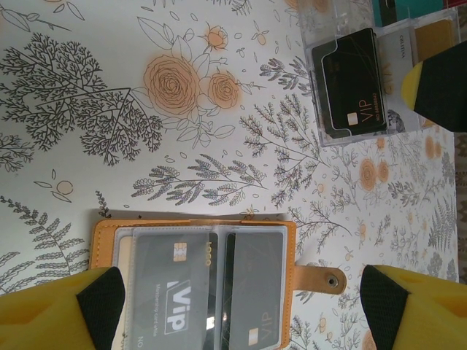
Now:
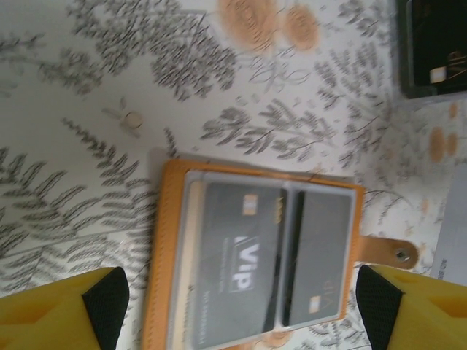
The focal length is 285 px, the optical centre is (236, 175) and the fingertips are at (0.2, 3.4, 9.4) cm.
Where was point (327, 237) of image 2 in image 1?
[260, 272]
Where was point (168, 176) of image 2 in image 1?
[98, 235]
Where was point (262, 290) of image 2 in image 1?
[197, 329]
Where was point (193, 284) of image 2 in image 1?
[126, 331]
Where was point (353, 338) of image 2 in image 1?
out of view
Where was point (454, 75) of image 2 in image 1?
[365, 119]
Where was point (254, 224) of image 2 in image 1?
[185, 268]
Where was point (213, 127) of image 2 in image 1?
[143, 185]
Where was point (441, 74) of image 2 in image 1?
[355, 118]
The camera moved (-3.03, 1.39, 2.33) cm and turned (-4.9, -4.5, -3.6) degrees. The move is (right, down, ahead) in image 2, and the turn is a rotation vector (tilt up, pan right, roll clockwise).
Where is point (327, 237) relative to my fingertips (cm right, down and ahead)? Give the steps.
Match in image 1: (260, 272)
Lens distortion: small
With the camera's turn undone = (260, 272) rotated by (4.9, 4.5, 3.6) degrees = (277, 248)
Shift in x = 277 - 327 = -50 px
Pixels from centre = 277 - 236 = 41 px
Depth = (focal length * move right - pixels from centre * move ahead) / shift = (285 * (-3.03) - 41 * 2.33) / (-50) = (-863.55 - 95.53) / (-50) = -959.08 / (-50) = 19.2 cm
Right of the camera = (x - centre x) * depth / focal length = (327 - 236) * 19.2 / 285 = 6.1 cm
Down from the camera = (y - centre y) * depth / focal length = (237 - 175) * 19.2 / 285 = 4.2 cm
Offset = (right, down, depth) - fingertips = (6.1, 4.2, 19.2) - (0.2, 3.4, 9.4) = (5.9, 0.8, 9.8) cm
Between the fingers? no
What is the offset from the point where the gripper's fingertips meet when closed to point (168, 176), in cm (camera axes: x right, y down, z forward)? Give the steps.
Match in image 1: (98, 235)
Lens distortion: small
With the camera's turn undone = (98, 235) rotated by (4.9, 4.5, 3.6) degrees = (124, 201)
Shift in x = 124 - 168 = -44 px
Pixels from centre = 124 - 236 = -112 px
Depth = (focal length * move right - pixels from centre * move ahead) / shift = (285 * (-3.03) - (-112) * 2.33) / (-44) = (-863.55 - (-260.96)) / (-44) = -602.59 / (-44) = 13.7 cm
Right of the camera = (x - centre x) * depth / focal length = (168 - 236) * 13.7 / 285 = -3.3 cm
Down from the camera = (y - centre y) * depth / focal length = (176 - 175) * 13.7 / 285 = 0.0 cm
Offset = (right, down, depth) - fingertips = (-3.3, 0.0, 13.7) - (0.2, 3.4, 9.4) = (-3.5, -3.4, 4.3) cm
Between the fingers? no
